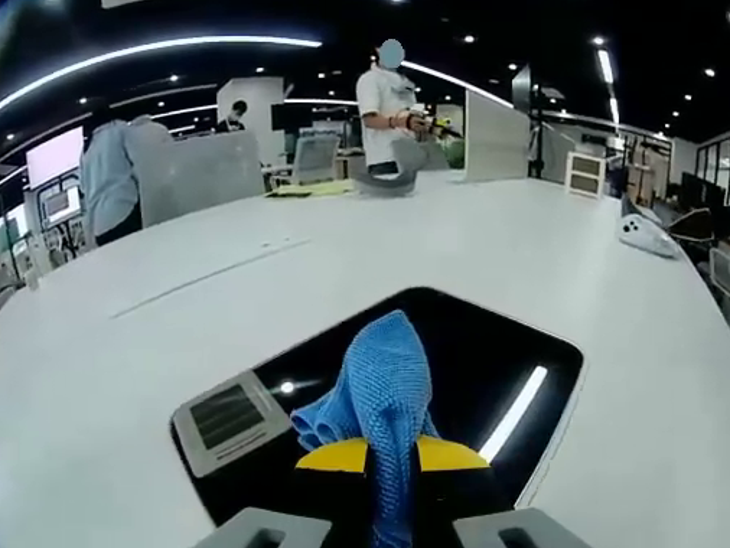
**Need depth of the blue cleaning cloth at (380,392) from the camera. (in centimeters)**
10.9 cm

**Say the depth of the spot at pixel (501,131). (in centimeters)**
113.9 cm

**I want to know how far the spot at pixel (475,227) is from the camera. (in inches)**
18.6 in

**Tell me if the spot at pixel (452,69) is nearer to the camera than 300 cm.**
No

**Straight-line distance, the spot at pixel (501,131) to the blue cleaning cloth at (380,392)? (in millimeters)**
1364 mm

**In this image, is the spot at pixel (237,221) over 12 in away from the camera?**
Yes

